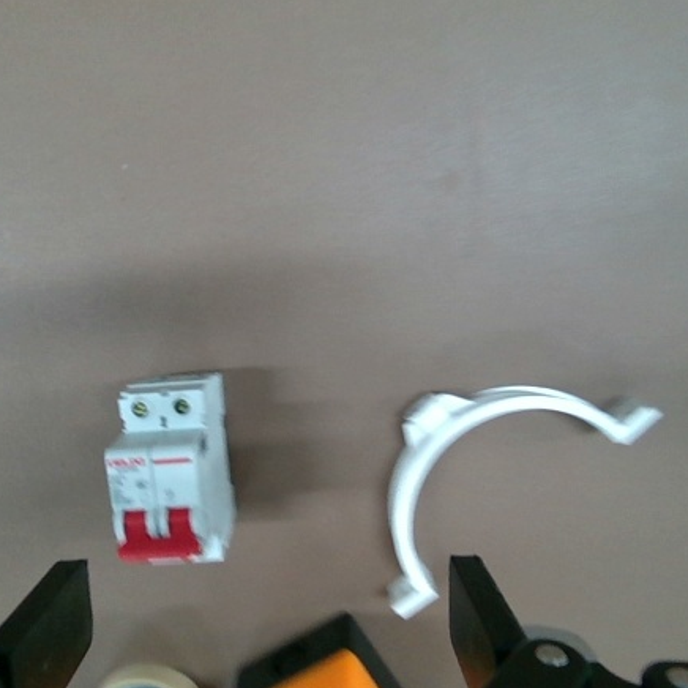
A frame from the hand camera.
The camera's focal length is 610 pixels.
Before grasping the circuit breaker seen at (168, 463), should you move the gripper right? Nope
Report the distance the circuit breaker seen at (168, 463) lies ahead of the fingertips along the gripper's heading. Around 2.9 inches
